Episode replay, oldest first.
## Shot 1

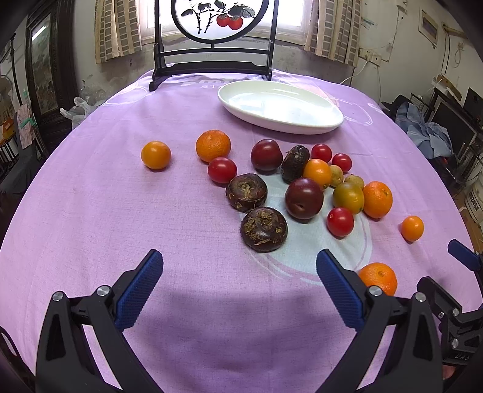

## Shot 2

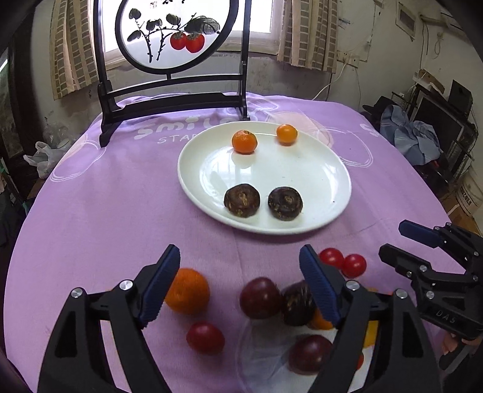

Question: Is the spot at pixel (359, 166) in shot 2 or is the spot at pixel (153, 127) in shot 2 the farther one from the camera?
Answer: In terms of distance to the camera, between the spot at pixel (359, 166) in shot 2 and the spot at pixel (153, 127) in shot 2 the larger belongs to the spot at pixel (153, 127) in shot 2.

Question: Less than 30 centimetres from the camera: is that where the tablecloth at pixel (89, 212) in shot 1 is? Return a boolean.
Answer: true

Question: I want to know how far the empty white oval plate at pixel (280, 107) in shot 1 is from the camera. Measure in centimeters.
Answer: The range from the camera to the empty white oval plate at pixel (280, 107) in shot 1 is 36 centimetres.

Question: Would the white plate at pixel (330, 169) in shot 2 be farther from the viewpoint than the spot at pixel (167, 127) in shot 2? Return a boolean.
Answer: false

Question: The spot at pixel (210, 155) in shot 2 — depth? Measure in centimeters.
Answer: The camera sees the spot at pixel (210, 155) in shot 2 at a depth of 30 centimetres.

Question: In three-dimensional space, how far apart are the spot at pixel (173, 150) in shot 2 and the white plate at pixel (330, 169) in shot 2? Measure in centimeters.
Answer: Between the spot at pixel (173, 150) in shot 2 and the white plate at pixel (330, 169) in shot 2, the distance is 27 centimetres.

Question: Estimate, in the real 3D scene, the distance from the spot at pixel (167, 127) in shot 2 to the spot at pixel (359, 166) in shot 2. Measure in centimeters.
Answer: The direct distance between the spot at pixel (167, 127) in shot 2 and the spot at pixel (359, 166) in shot 2 works out to 41 centimetres.

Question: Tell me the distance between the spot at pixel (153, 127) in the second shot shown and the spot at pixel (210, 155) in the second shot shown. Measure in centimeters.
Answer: The real-world distance between the spot at pixel (153, 127) in the second shot shown and the spot at pixel (210, 155) in the second shot shown is approximately 19 centimetres.

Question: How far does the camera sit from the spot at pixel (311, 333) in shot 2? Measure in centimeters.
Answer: Measured from the camera, the spot at pixel (311, 333) in shot 2 is 14 centimetres away.

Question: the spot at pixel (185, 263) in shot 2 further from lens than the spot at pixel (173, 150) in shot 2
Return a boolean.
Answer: false

